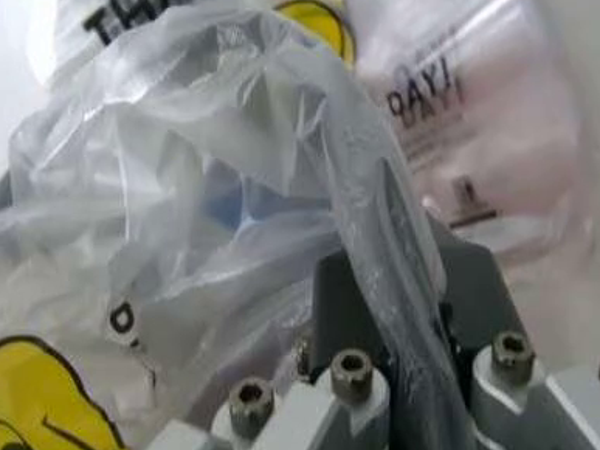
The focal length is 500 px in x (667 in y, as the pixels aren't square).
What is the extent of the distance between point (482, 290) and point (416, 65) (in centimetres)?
22.6

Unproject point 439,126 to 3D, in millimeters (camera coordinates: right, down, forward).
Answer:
(92, -48, 323)

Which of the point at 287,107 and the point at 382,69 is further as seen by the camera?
the point at 382,69

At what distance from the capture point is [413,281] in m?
0.105

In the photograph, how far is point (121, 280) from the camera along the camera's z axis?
16.0 cm

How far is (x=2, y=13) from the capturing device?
46.4 cm

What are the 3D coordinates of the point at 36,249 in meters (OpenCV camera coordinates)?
(-0.083, 0.006, 0.165)

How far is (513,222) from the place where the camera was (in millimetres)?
305

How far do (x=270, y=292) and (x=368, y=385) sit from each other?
2.47 inches

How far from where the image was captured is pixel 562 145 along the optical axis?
27.4 centimetres

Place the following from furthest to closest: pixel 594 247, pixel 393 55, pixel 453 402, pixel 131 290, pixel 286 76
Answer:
pixel 594 247
pixel 393 55
pixel 131 290
pixel 286 76
pixel 453 402

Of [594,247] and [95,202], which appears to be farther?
[594,247]

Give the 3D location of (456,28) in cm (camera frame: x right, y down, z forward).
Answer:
(9.2, -8.6, 28.9)

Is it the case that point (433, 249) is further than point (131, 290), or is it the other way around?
point (131, 290)

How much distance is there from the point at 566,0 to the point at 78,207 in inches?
12.50

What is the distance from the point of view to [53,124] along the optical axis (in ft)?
0.558

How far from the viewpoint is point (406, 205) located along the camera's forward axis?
0.112 metres

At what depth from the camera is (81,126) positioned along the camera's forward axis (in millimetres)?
164

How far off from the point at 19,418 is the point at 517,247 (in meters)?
0.267

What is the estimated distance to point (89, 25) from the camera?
1.215 ft

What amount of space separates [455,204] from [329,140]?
23.7 centimetres

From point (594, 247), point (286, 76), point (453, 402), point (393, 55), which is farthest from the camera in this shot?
point (594, 247)

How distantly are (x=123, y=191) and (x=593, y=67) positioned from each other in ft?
1.060
